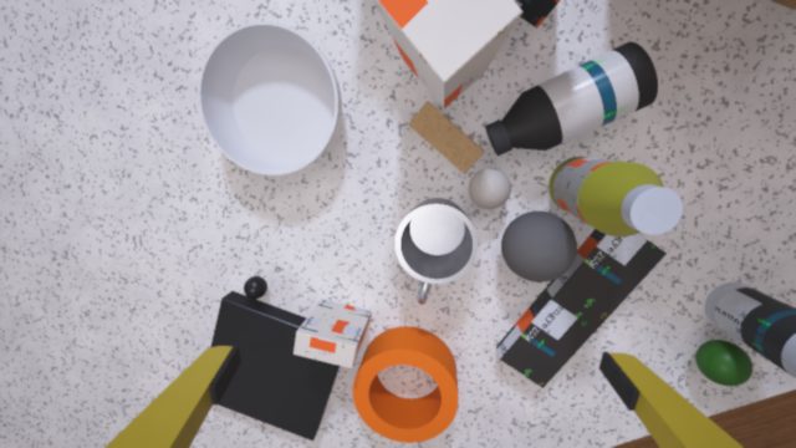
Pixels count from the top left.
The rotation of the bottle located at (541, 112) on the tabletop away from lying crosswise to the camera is 25°.
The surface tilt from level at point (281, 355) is 0°.
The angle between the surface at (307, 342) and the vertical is 89°.
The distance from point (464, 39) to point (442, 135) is 17 cm.
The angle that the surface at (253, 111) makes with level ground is 0°.
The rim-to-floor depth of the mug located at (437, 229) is 6 cm.
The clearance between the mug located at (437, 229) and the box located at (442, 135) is 3 cm.
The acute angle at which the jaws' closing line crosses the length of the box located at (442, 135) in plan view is 38°.
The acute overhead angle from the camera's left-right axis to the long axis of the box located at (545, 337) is 57°.
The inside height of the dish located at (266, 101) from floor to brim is 4 cm.
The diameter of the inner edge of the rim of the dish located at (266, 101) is 13 cm.
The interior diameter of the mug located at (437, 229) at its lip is 6 cm.
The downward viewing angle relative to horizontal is 76°.
